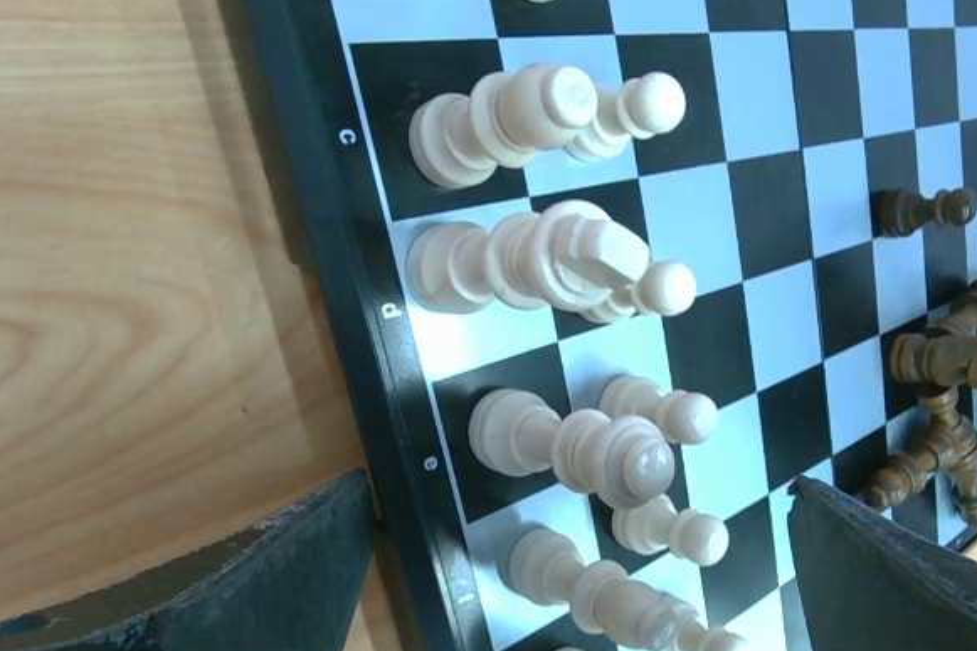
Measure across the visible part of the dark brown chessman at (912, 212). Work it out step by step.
Actual size ≈ 3.5 cm
Endpoints: (873, 212), (976, 212)
Apparent size = 976 - 873 = 103 px
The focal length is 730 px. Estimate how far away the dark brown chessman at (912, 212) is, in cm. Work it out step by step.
Depth = focal length * actual size / apparent size = 730 * 3.5 / 103 = 24.8 cm
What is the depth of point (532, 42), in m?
0.15
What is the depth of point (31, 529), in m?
0.12
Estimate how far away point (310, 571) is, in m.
0.11
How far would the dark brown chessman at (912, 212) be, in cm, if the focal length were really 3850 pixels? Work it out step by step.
Depth = focal length * actual size / apparent size = 3850 * 3.5 / 103 = 130.8 cm
